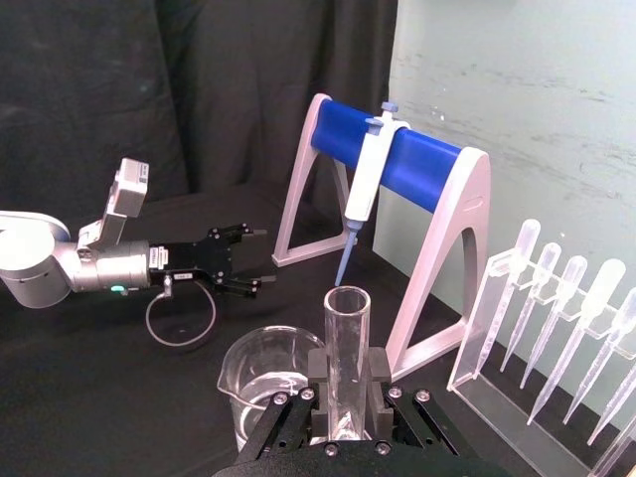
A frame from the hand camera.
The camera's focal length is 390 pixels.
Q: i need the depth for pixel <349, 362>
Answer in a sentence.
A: Along the camera's viewing axis, pixel <349, 362> is 0.14 m out.
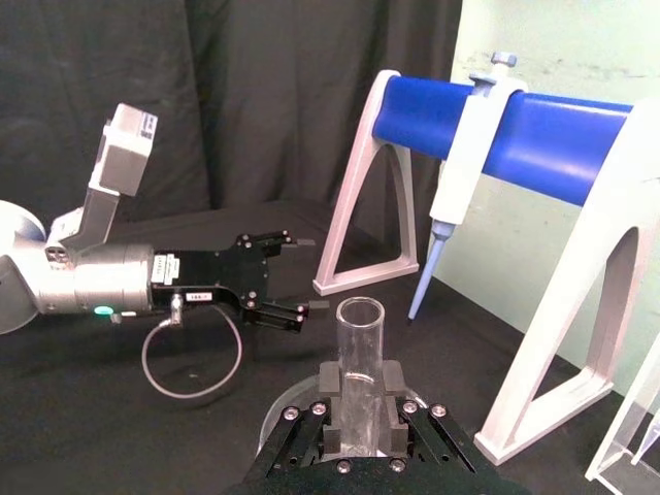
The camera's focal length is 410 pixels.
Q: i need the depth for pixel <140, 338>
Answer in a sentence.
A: Along the camera's viewing axis, pixel <140, 338> is 0.44 m out.
